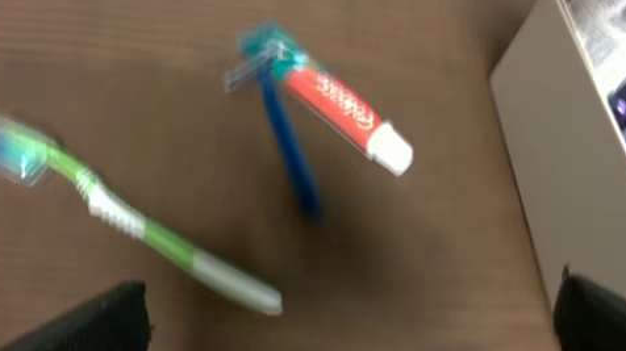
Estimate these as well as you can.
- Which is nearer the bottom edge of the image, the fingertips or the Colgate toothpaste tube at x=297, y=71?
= the fingertips
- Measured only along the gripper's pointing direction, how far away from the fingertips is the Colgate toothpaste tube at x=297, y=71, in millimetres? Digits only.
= 206
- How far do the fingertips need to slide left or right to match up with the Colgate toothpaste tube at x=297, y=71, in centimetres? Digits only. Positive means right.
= -3.0
